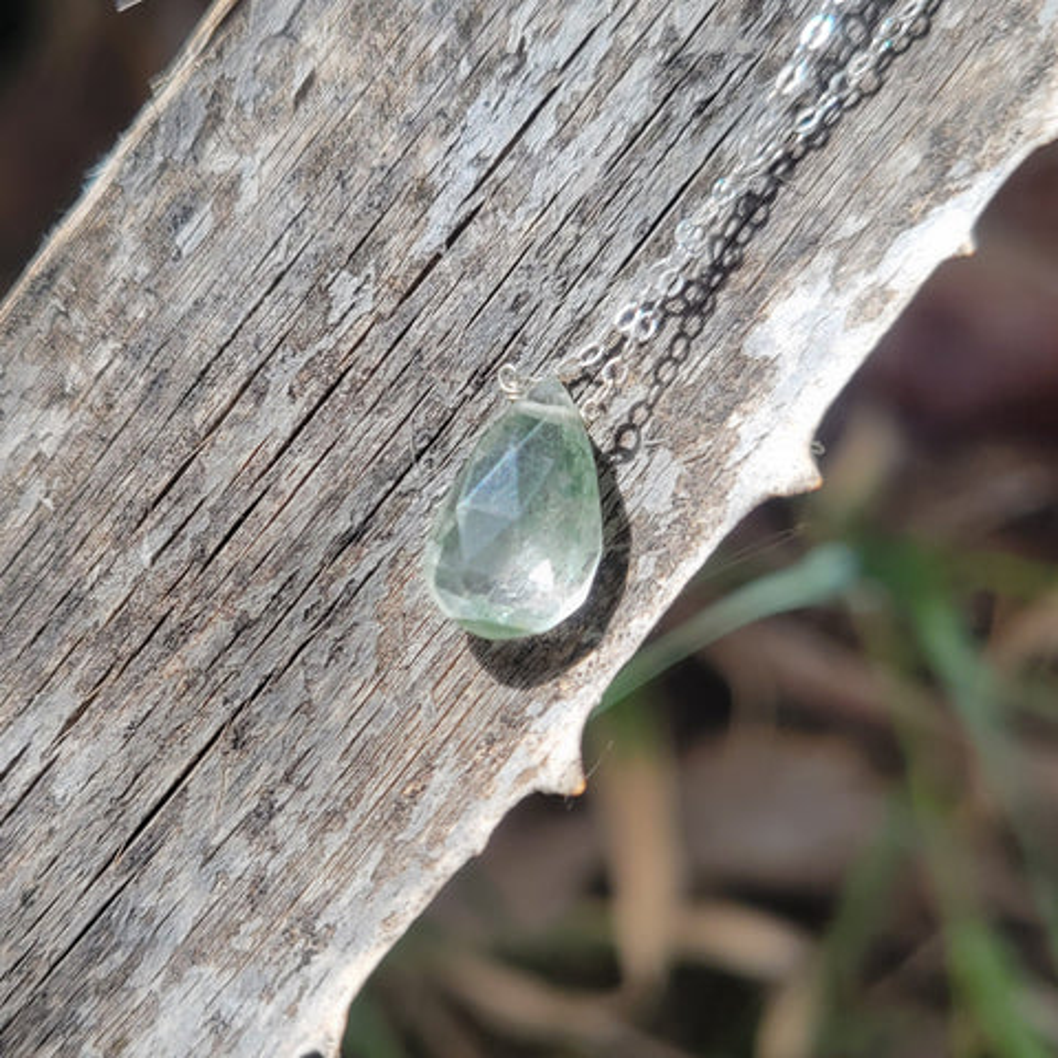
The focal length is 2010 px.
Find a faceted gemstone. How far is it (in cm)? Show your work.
Position in the image: (521, 523)
Edges: (486, 638), (558, 382)
Size in the image = √((558 - 486)² + (638 - 382)²) = 266 px
Actual size ≈ 1.5 cm
Depth = focal length × actual size / size in the image = 2010 × 1.5 / 266 = 11.3 cm
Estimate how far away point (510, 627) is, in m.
0.113
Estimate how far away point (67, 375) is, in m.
0.112
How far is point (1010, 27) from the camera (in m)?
0.110
